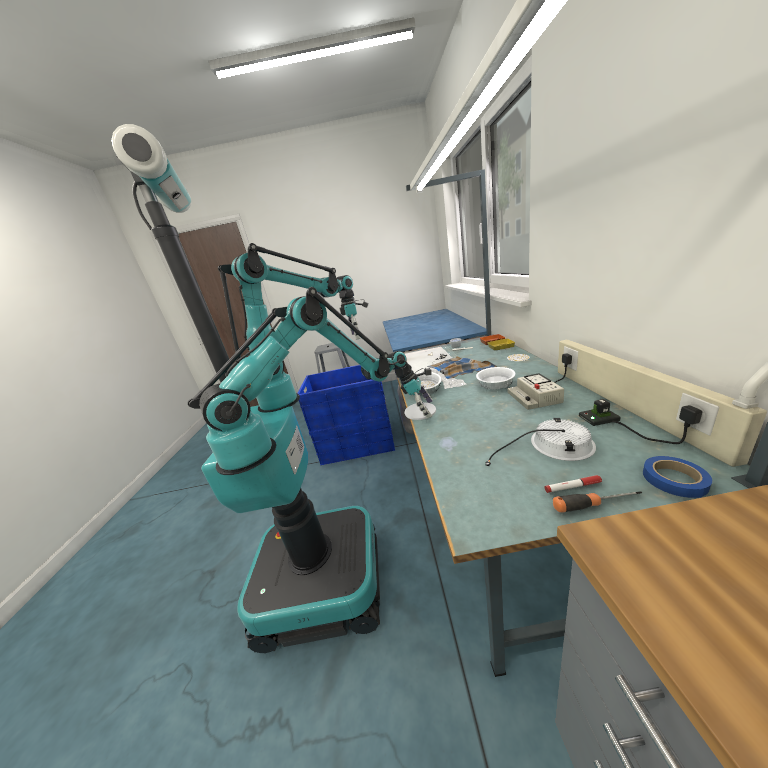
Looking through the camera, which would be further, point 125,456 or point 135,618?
point 125,456

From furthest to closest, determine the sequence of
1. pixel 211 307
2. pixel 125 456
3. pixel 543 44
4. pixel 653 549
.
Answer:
pixel 211 307 → pixel 125 456 → pixel 543 44 → pixel 653 549

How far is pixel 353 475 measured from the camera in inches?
81.13

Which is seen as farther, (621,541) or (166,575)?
(166,575)

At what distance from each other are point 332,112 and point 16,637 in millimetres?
3991

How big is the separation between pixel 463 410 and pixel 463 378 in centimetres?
31.6

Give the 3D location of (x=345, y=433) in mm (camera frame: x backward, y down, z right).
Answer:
(-2143, 373, -290)

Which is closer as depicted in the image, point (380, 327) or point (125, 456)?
point (125, 456)

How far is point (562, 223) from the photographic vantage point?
1178mm

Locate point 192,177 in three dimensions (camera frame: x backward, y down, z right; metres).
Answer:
(-2.657, -1.931, -1.790)

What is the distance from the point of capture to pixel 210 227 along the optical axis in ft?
9.253

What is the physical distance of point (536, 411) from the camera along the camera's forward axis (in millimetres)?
1038

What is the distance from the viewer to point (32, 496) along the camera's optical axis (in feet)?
5.644

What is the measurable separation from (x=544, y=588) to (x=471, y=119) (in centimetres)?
168.5

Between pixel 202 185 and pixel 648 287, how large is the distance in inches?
137.33

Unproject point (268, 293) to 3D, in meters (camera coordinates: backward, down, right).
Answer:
(-3.088, -0.983, -1.255)

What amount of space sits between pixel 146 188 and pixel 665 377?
1491mm

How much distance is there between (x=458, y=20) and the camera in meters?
1.689

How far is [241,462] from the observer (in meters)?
0.775

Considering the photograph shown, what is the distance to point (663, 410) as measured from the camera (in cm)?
81.8

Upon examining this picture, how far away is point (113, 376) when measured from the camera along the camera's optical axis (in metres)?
2.387

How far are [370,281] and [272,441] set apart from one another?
8.488 ft

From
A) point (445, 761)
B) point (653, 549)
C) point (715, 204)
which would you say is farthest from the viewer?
point (445, 761)
